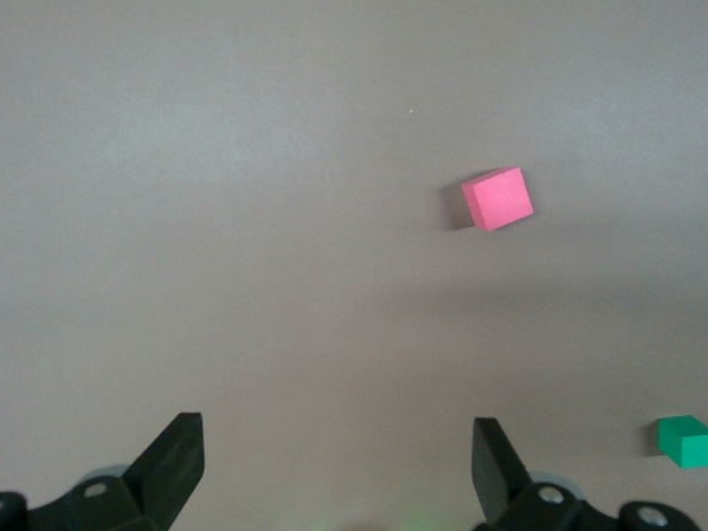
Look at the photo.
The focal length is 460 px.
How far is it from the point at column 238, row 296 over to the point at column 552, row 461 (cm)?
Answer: Estimated: 52.3 cm.
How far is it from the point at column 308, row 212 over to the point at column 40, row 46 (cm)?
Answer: Estimated: 38.2 cm.
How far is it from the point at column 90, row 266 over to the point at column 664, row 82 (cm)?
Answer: Estimated: 78.9 cm.
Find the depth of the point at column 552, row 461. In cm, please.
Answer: I'd say 67.4 cm.
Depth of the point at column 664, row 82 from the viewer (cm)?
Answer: About 57.0 cm from the camera.
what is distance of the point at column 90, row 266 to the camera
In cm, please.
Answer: About 62.6 cm from the camera.
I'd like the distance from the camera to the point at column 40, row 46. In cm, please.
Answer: Roughly 57.4 cm from the viewpoint.
